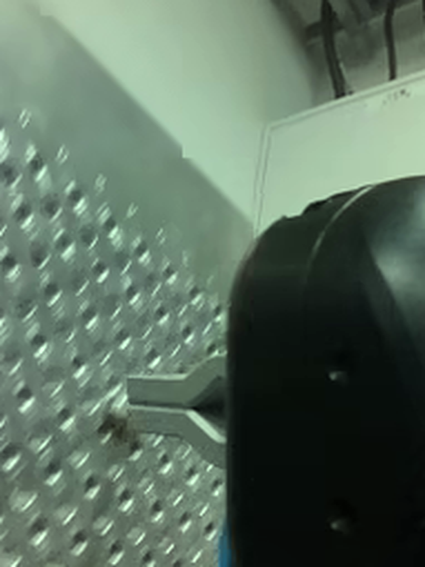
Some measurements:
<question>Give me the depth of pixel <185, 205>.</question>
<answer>319 millimetres</answer>
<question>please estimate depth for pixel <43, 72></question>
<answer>255 millimetres</answer>
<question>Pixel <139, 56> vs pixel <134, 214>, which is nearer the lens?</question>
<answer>Pixel <134, 214></answer>
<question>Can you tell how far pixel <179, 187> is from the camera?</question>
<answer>316 millimetres</answer>
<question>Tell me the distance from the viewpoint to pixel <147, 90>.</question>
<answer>1485 millimetres</answer>
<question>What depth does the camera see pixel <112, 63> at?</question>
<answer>1405 millimetres</answer>
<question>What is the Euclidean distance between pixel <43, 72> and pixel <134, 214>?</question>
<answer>65 millimetres</answer>
